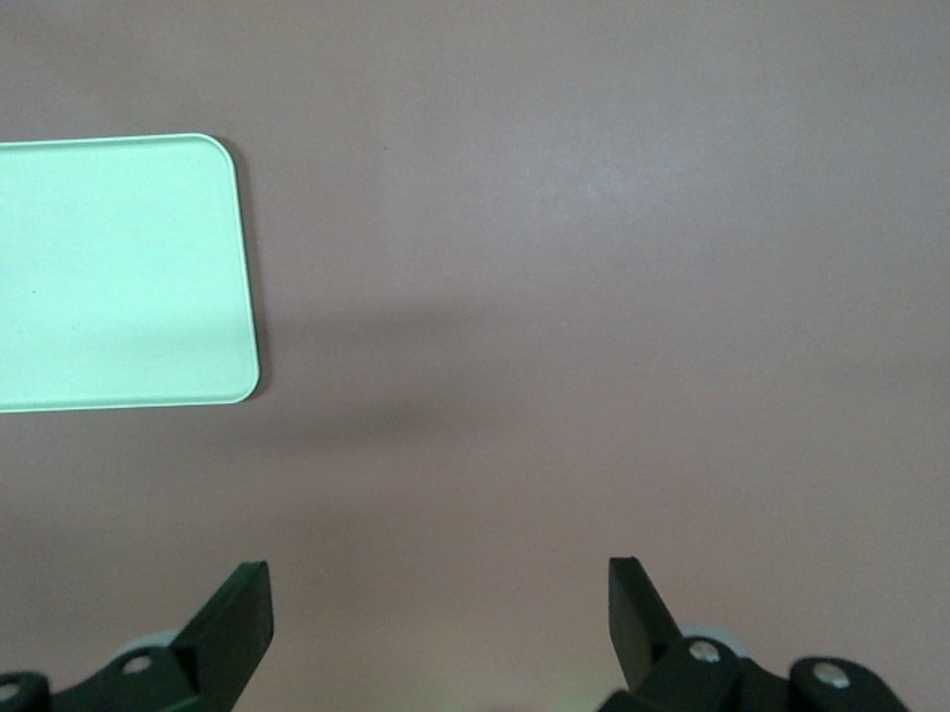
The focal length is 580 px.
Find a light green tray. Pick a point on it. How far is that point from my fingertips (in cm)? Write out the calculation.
Where the fingertips would meet: at (440, 567), depth ≈ 16.4 cm
Light green tray: at (126, 295), depth ≈ 57.8 cm
Ahead = object depth − fingertip depth = 57.8 − 16.4 = 41.4 cm
Right of the fingertips ≈ -34.6 cm
Down from the fingertips ≈ -12.3 cm
Distance = √(ahead² + right² + down²) = √(41.4² + (-34.6)² + (-12.3)²) = 55.3 cm
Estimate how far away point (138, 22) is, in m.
0.528
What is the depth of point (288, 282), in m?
0.575
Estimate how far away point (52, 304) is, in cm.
58.0
